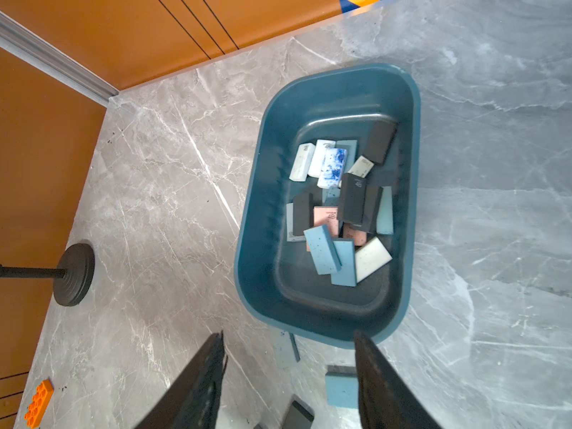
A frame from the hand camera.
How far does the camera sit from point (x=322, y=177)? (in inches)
10.9 in
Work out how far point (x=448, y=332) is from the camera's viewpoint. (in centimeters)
21.6 cm
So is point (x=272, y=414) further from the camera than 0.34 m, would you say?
no
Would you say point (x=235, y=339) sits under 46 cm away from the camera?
yes
